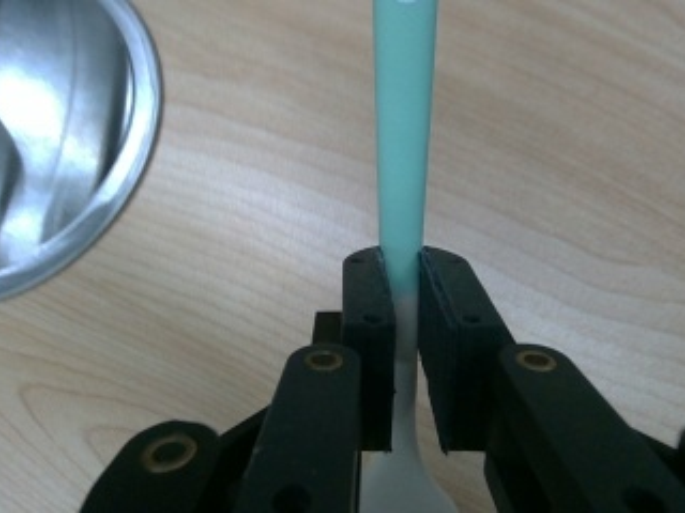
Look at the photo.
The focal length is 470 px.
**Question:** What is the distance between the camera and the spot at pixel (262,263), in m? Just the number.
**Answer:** 0.165

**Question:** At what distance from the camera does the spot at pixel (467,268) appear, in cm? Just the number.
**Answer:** 9.2

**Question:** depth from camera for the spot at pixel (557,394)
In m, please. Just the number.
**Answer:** 0.060

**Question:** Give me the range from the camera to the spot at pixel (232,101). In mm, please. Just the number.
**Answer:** 179

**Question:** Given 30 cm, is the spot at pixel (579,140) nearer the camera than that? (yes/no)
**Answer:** yes

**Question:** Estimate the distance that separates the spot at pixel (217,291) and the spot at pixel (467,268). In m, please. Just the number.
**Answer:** 0.101

